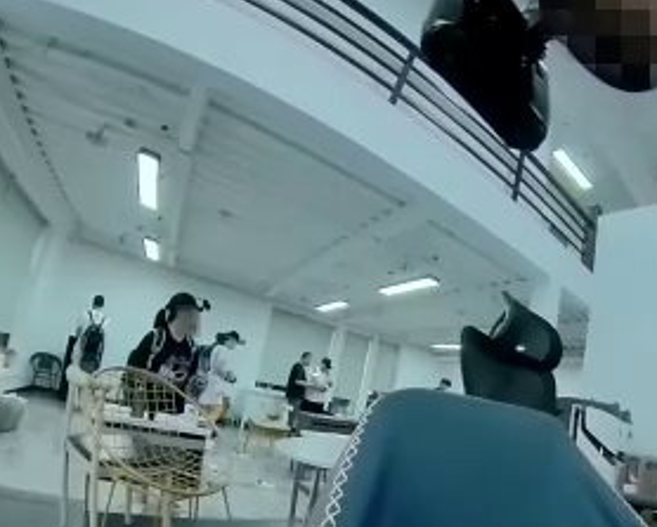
Seen from the camera, of the point at (x=625, y=242) and the point at (x=258, y=287) the further one is the point at (x=258, y=287).
Straight-line distance, the point at (x=627, y=119) to the point at (x=625, y=242): 2.71 meters.
Seen from the camera, of the point at (x=627, y=119) and the point at (x=478, y=237) the further one is the point at (x=627, y=119).
The distance from the camera to the point at (x=301, y=190) is 3.62 meters.
Between the point at (x=220, y=150) and the point at (x=317, y=95), the one that lies farther from the camera is the point at (x=220, y=150).
